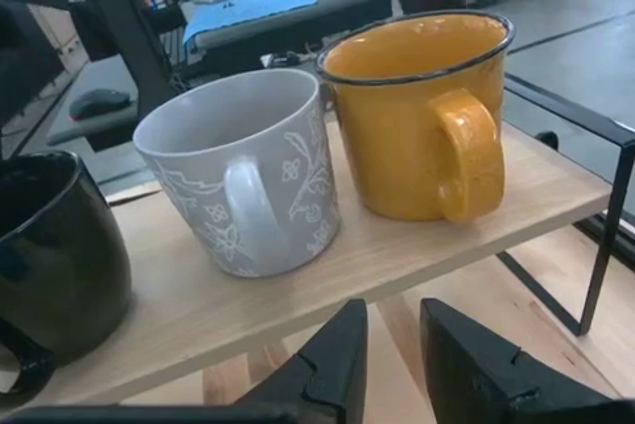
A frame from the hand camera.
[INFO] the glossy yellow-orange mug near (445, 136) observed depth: 21.4 centimeters.
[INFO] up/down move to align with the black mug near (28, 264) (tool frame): 2.1 centimeters down.
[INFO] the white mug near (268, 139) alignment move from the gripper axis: 4.8 centimeters left, then 3.0 centimeters up.
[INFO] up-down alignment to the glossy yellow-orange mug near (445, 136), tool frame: 2.9 centimeters up.
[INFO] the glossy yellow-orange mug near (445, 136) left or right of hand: Right.
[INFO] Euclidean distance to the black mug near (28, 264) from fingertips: 17.4 centimeters.
